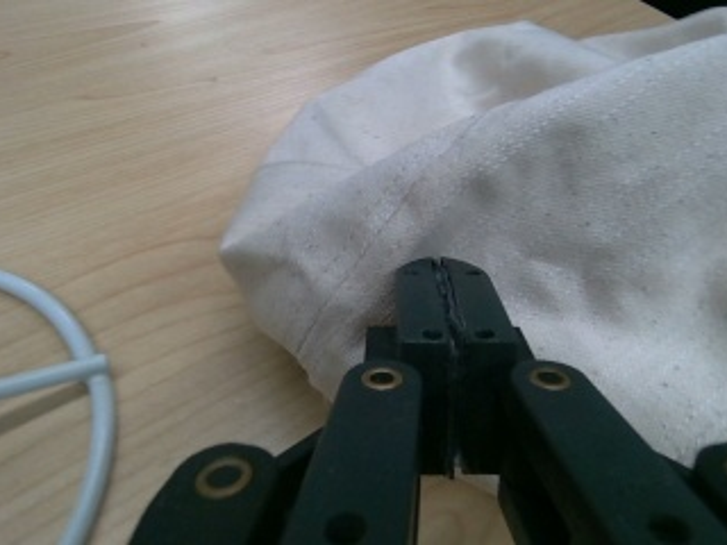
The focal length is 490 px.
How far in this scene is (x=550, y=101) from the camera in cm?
10.0

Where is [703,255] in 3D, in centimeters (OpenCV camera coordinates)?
(7.5, -0.4, 10.5)

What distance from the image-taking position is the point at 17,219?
0.18m

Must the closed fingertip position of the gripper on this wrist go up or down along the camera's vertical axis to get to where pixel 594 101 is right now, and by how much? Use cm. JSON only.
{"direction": "up", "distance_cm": 4.1}

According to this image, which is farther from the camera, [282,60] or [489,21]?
[489,21]

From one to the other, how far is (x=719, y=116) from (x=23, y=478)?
0.605ft

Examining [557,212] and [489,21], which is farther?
[489,21]

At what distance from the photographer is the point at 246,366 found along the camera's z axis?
0.495ft

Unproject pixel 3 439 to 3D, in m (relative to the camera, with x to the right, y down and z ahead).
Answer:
(-0.094, 0.044, 0.132)

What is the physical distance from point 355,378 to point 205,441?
0.08m

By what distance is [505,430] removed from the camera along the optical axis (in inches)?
2.99

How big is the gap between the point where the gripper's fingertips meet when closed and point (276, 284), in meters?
0.04

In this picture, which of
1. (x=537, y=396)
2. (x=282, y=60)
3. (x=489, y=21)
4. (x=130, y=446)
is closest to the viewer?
(x=537, y=396)

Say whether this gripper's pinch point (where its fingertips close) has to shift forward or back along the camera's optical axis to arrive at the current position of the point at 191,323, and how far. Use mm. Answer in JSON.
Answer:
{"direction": "forward", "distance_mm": 46}

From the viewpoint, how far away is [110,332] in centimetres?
15.4

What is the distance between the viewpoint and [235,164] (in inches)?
8.04

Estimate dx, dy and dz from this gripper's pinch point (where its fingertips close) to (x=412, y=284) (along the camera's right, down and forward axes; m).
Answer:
(-0.006, -0.004, -0.016)

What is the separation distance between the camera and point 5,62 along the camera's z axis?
232 mm

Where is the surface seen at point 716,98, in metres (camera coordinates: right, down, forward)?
(0.075, -0.037, 0.100)

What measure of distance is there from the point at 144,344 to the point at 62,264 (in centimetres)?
4.4

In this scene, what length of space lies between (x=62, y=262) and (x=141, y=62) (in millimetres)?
124

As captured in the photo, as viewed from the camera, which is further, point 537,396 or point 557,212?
point 557,212

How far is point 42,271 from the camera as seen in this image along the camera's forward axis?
165 mm

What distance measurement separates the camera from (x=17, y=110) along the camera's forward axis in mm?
212

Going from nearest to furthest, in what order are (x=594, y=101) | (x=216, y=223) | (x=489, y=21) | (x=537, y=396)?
(x=537, y=396), (x=594, y=101), (x=216, y=223), (x=489, y=21)

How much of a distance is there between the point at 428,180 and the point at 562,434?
0.209ft

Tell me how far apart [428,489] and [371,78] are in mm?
145
